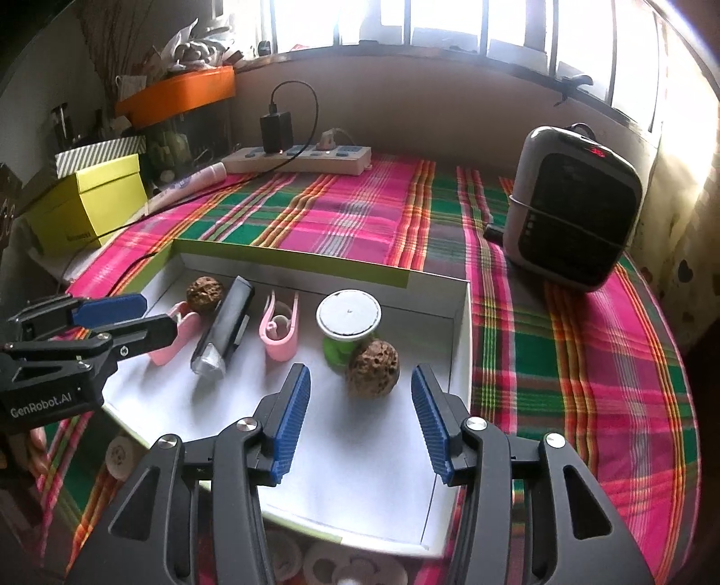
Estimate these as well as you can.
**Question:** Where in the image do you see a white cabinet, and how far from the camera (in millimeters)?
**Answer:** No white cabinet in view

